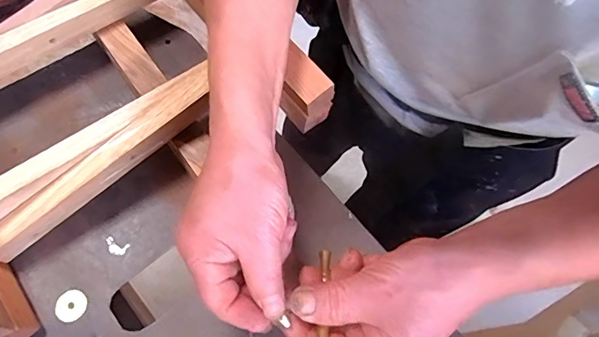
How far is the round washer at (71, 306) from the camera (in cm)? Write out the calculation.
Opposite edges: (71, 289), (71, 323)
Actual size ≈ 2.9 cm
Apparent size = 323 − 289 = 34 px
Focal length ≈ 450 px
Distance = focal length × actual size ÷ apparent size = 450 × 2.9 ÷ 34 = 38.4 cm
